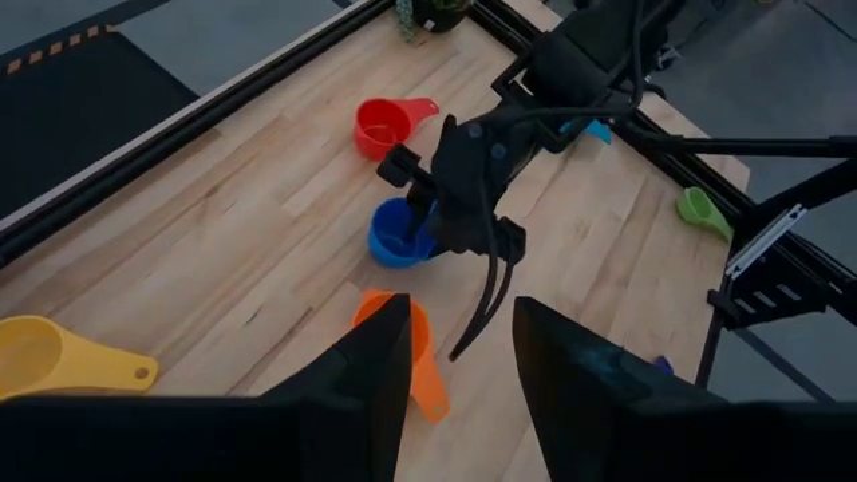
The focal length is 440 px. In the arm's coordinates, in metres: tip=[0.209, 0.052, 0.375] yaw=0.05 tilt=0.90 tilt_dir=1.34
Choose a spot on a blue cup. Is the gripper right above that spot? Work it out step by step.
Blue cup: at (397, 252)
Where the gripper would land: (315, 444)
Offset right in the image: about 0.066 m
Offset up in the image: about 0.209 m
Image right, in the arm's axes = (cos(yaw), sin(yaw)) = (cos(0.05), sin(0.05)) = (0.999, 0.050)
Image up, in the arm's axes = (-sin(yaw), cos(yaw)) = (-0.050, 0.999)
Move = offset right * image right + offset up * image up = 0.066 * (0.999, 0.050) + 0.209 * (-0.050, 0.999) = (0.055, 0.212) m
Goal = tip + move = (0.209, 0.052) + (0.055, 0.212) = (0.264, 0.264) m
Distance to move = sqrt(0.055^2 + 0.212^2) = 0.219 m
Lined up (within 0.02 m)? 0.219 >= 0.02, so no
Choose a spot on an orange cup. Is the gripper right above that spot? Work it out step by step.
Orange cup: at (426, 383)
Where the gripper would land: (315, 444)
Offset right in the image: about 0.099 m
Offset up in the image: about 0.056 m
Image right, in the arm's axes = (cos(yaw), sin(yaw)) = (cos(0.05), sin(0.05)) = (0.999, 0.050)
Image up, in the arm's axes = (-sin(yaw), cos(yaw)) = (-0.050, 0.999)
Move = offset right * image right + offset up * image up = 0.099 * (0.999, 0.050) + 0.056 * (-0.050, 0.999) = (0.096, 0.061) m
Goal = tip + move = (0.209, 0.052) + (0.096, 0.061) = (0.305, 0.113) m
Distance to move = sqrt(0.096^2 + 0.061^2) = 0.114 m
Lined up (within 0.02 m)? 0.114 >= 0.02, so no
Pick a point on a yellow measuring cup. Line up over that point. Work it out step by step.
Yellow measuring cup: at (51, 360)
Where the gripper would land: (315, 444)
Offset right in the image: about -0.230 m
Offset up in the image: about 0.057 m
Image right, in the arm's axes = (cos(yaw), sin(yaw)) = (cos(0.05), sin(0.05)) = (0.999, 0.050)
Image up, in the arm's axes = (-sin(yaw), cos(yaw)) = (-0.050, 0.999)
Move = offset right * image right + offset up * image up = -0.230 * (0.999, 0.050) + 0.057 * (-0.050, 0.999) = (-0.233, 0.045) m
Goal = tip + move = (0.209, 0.052) + (-0.233, 0.045) = (-0.024, 0.097) m
Distance to move = sqrt((-0.233)^2 + 0.045^2) = 0.237 m
Already lined up (within 0.02 m)? 0.237 >= 0.02, so no
